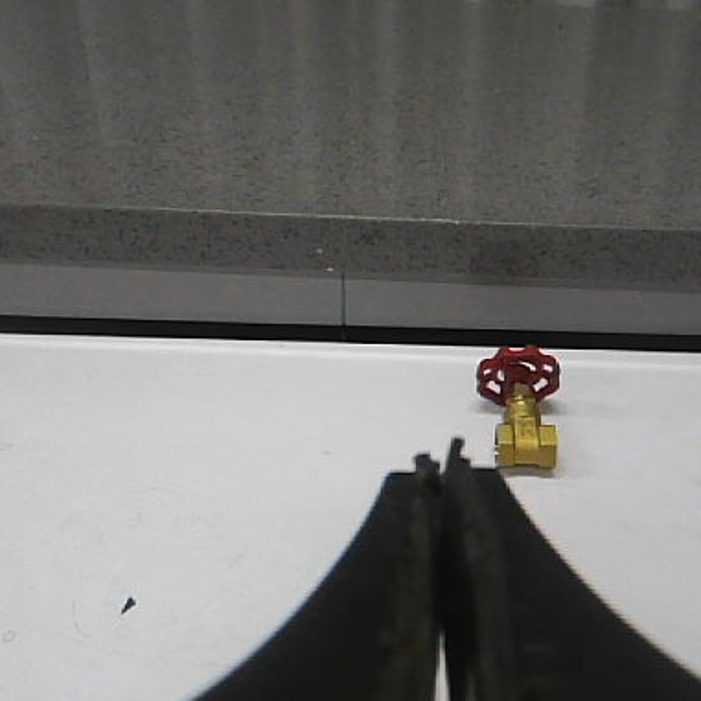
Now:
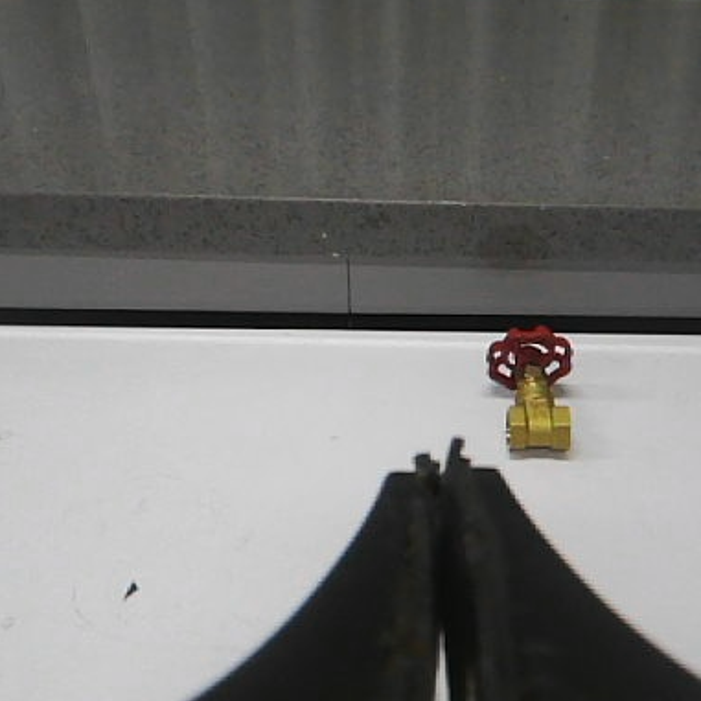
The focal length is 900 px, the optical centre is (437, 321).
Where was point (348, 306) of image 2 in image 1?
[341, 319]
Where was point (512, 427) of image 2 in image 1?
[500, 445]
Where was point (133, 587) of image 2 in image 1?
[130, 602]
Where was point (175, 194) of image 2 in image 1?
[173, 208]
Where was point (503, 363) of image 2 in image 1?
[492, 380]
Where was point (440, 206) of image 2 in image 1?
[433, 225]
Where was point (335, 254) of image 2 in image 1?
[330, 269]
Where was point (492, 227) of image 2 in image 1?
[484, 245]
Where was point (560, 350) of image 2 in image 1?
[548, 368]
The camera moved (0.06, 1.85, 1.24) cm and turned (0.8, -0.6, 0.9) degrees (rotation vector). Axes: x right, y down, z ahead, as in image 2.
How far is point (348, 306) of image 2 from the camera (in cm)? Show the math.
In image 1: (341, 319)
Lens distortion: small
Without the rotation = (341, 319) rotated by (-0.8, 0.6, -0.9) degrees = (351, 333)
Shift in y = 333 - 306 = 27 px
Pixels from centre = 333 - 321 = 12 px
Depth = (focal length × move down - pixels from centre × move ahead) / shift = (900 × 1.85 - 12 × 1.24) / 27 = (1665 - 14.88) / 27 = 1650.12 / 27 = 61.1 cm
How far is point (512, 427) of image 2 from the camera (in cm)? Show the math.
In image 1: (500, 445)
Lens distortion: small
Without the rotation = (500, 445) rotated by (-0.8, 0.6, -0.9) degrees = (512, 457)
Shift in y = 457 - 427 = 30 px
Pixels from centre = 457 - 321 = 136 px
Depth = (focal length × move down - pixels from centre × move ahead) / shift = (900 × 1.85 - 136 × 1.24) / 30 = (1665 - 168.64) / 30 = 1496.36 / 30 = 49.9 cm
